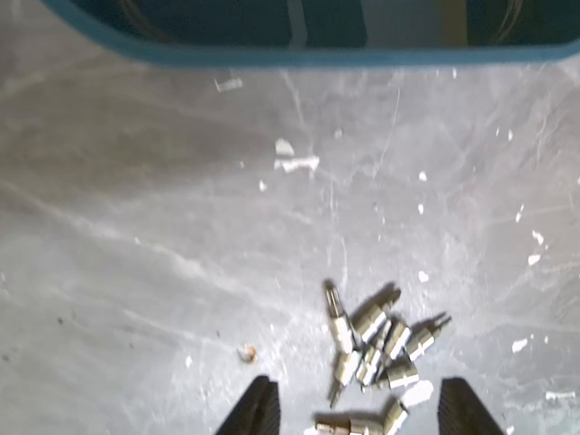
Between the spot at pixel (543, 232) and the spot at pixel (487, 14), the more distant from the lens is the spot at pixel (543, 232).
The distance from the camera to the spot at pixel (344, 328) is 8 in.
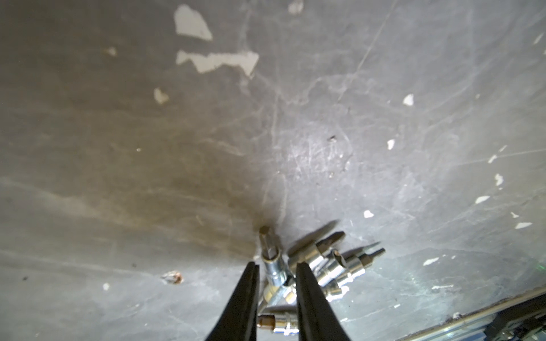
The distance from the camera to the spot at pixel (428, 157) is 4 in.
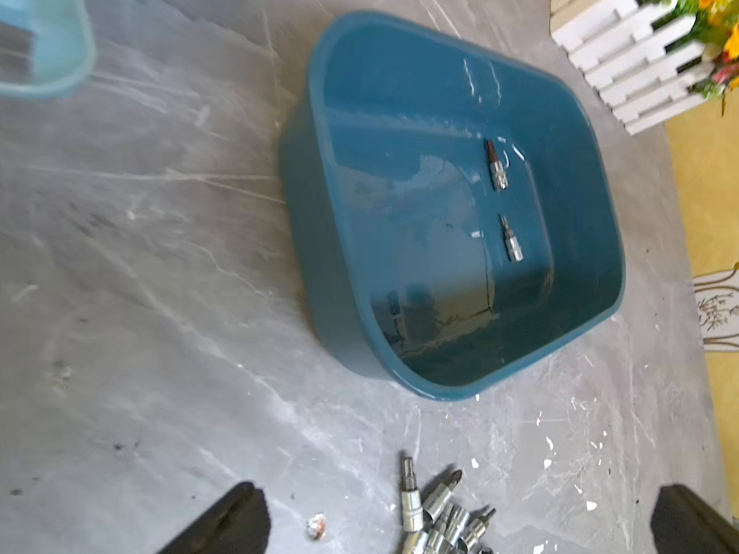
The distance from the camera to the spot at pixel (325, 534) is 8 in.
